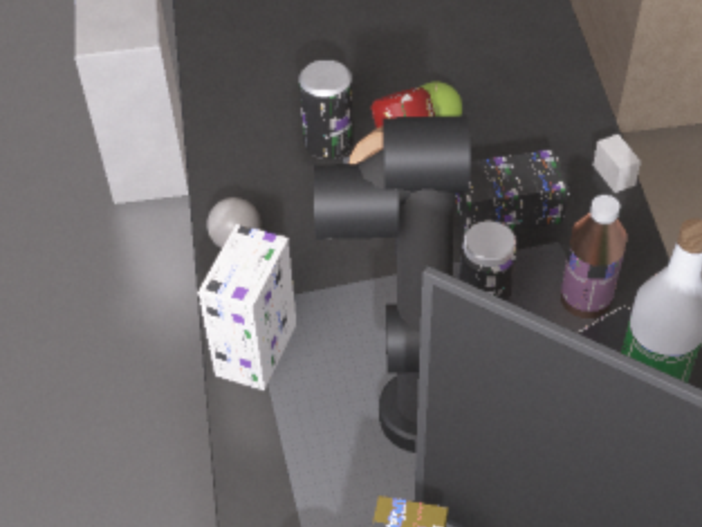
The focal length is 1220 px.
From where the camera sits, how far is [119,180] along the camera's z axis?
272.9cm

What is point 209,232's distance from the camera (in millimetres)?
1510

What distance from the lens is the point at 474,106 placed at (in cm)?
169.1

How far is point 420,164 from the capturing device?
44.10 inches

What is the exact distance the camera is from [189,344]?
8.319 feet

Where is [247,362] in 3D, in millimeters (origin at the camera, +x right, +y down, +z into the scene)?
(-116, 111, 1369)

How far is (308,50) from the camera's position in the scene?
5.814 ft

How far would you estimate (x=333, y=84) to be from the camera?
1548 mm

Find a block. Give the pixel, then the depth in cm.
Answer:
[615, 162], 155.8 cm

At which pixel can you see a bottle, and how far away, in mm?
(593, 261), 1376 mm

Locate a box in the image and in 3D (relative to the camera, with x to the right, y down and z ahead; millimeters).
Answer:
(514, 191), at (200, -88, 1501)

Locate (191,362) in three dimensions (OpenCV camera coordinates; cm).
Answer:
(-32.8, 20.3, 250.7)

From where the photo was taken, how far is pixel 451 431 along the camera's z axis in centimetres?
104.8
